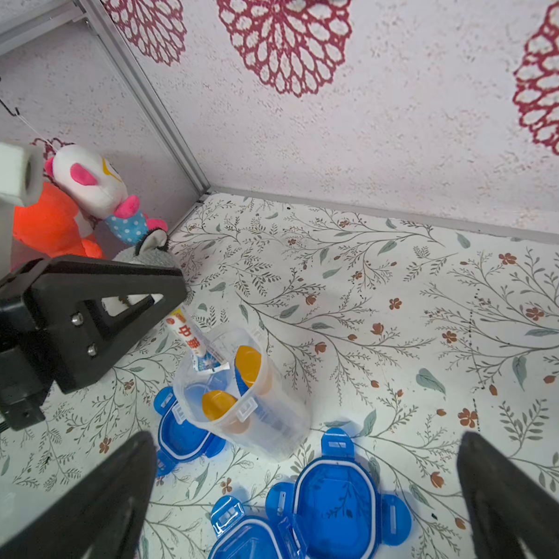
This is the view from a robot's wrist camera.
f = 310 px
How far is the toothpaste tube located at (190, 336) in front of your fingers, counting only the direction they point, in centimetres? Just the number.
13.9

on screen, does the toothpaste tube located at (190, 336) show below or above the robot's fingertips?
above

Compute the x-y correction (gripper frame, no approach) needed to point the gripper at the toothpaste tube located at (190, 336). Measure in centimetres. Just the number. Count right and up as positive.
-9.6, -6.5

